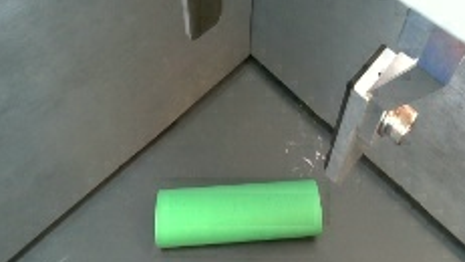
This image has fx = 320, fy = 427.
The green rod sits 28.4 centimeters from the camera.
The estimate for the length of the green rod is 14.8 centimeters.
